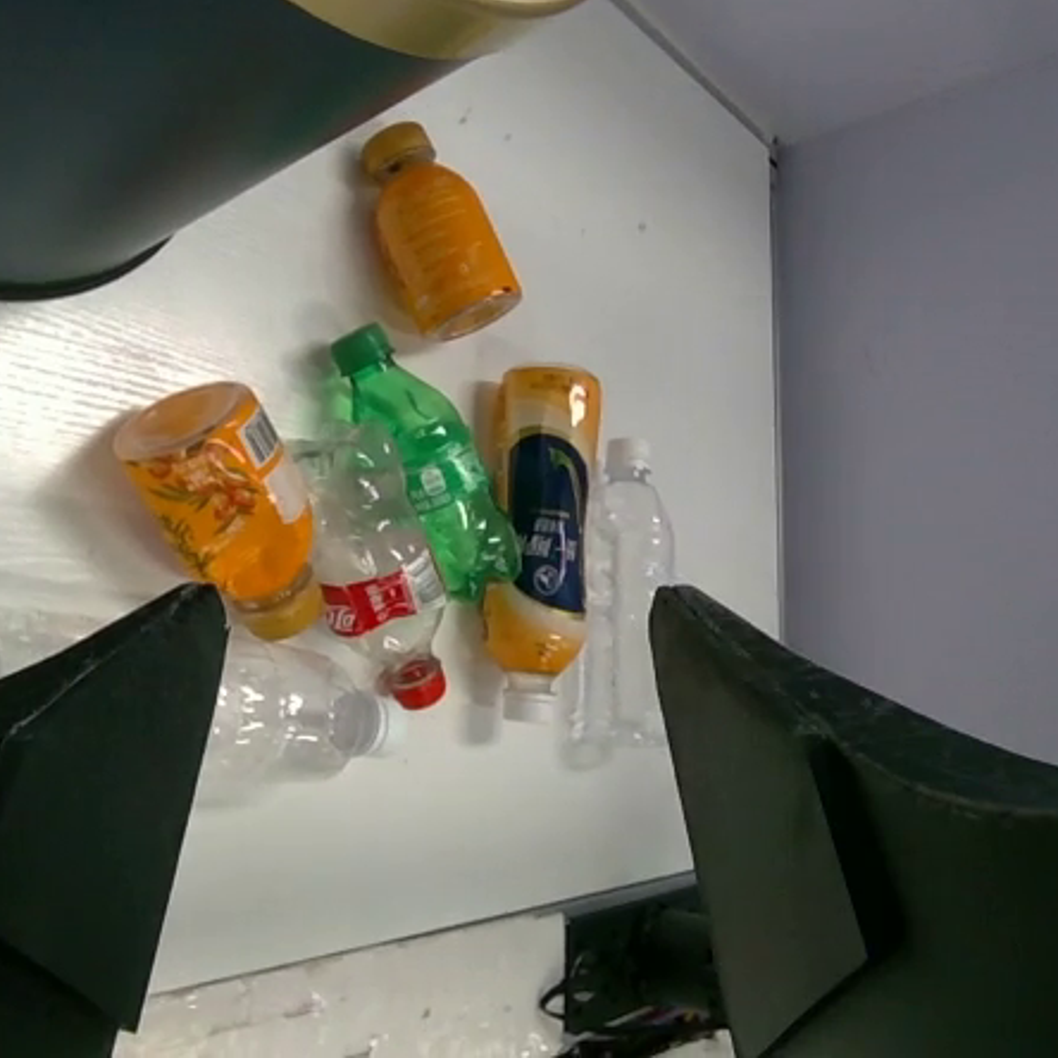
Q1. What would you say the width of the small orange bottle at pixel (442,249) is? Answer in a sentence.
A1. The small orange bottle at pixel (442,249) measures 5.9 centimeters across.

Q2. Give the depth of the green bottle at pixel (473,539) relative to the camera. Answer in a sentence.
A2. The range from the camera to the green bottle at pixel (473,539) is 50.4 centimeters.

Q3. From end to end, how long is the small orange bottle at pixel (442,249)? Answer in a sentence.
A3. The length of the small orange bottle at pixel (442,249) is about 12.1 centimeters.

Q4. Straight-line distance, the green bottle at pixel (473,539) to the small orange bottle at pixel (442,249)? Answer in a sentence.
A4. distance from the green bottle at pixel (473,539) to the small orange bottle at pixel (442,249) is roughly 15.7 centimeters

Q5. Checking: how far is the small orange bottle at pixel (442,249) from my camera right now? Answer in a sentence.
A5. The distance between the lens and the small orange bottle at pixel (442,249) is 49.9 centimeters.

